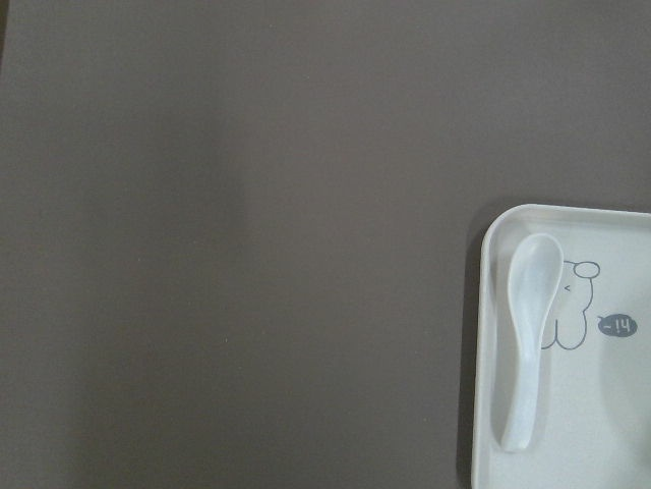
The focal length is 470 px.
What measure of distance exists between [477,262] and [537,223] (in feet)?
0.168

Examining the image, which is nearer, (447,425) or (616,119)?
(447,425)

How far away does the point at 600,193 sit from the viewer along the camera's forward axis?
341 mm

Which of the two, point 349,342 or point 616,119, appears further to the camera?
point 616,119

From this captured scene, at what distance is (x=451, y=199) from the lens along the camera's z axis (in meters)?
0.335

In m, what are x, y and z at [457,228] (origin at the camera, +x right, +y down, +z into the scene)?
(0.092, -0.013, 0.334)

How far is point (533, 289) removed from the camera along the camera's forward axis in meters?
0.321

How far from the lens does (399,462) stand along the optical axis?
319 mm

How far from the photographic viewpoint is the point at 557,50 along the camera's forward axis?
1.141 ft

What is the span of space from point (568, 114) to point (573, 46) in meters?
0.052

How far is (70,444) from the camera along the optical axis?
12.23 inches

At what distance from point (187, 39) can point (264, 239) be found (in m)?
0.153

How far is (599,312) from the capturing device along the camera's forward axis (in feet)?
1.093

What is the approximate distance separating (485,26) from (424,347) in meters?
0.237

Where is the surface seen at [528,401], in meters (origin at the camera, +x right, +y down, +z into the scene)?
(0.133, 0.101, 0.310)

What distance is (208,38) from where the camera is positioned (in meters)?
0.336

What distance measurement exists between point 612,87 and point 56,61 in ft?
1.315

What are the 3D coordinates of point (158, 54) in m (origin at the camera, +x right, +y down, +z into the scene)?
(-0.118, -0.136, 0.334)

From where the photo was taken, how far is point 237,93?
13.15 inches

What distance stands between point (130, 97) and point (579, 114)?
0.322 metres
